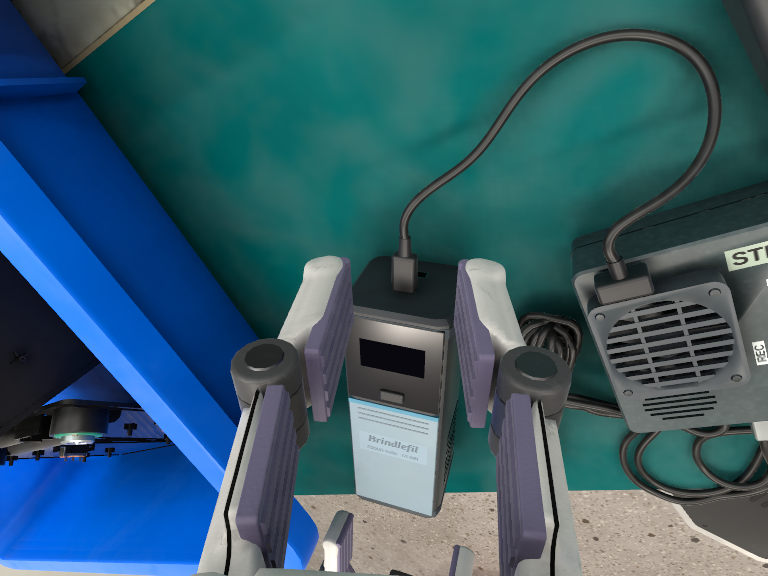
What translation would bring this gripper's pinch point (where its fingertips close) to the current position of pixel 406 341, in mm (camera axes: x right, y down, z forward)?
(4, 14, 64)

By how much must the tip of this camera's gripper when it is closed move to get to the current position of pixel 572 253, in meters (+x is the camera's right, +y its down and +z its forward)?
(0.074, -0.023, 0.062)

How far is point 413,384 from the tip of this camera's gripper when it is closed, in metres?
0.084

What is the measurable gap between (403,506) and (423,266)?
138mm

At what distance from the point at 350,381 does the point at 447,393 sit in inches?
1.81

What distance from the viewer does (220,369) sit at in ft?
0.846

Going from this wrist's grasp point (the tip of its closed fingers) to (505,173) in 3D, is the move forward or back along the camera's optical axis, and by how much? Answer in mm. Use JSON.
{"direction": "forward", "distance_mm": 65}

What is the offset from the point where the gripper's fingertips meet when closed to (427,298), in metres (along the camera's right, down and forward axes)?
(0.014, -0.004, 0.070)

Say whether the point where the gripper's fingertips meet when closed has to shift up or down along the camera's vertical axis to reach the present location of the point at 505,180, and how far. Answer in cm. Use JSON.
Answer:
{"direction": "up", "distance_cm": 5.5}

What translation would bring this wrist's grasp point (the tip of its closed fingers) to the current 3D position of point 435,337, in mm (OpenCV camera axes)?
(16, 12, 58)

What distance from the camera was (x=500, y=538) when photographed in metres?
0.089

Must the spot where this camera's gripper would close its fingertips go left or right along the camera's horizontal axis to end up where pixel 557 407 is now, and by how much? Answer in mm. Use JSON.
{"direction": "right", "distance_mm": 31}

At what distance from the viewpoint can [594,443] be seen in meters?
0.264

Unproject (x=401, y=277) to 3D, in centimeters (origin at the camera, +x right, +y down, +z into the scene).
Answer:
(0.8, -0.5, 20.4)

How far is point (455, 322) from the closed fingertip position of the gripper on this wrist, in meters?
0.020

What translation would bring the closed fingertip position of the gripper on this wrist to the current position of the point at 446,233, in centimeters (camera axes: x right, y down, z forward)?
(2.5, -3.5, 8.8)

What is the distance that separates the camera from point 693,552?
1.339 m

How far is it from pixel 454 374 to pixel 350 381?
5.0 cm

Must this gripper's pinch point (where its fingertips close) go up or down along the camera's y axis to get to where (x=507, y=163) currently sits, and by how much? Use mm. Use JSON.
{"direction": "up", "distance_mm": 61}

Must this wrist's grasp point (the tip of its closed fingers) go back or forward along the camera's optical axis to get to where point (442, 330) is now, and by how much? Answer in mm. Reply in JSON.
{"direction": "forward", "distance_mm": 57}
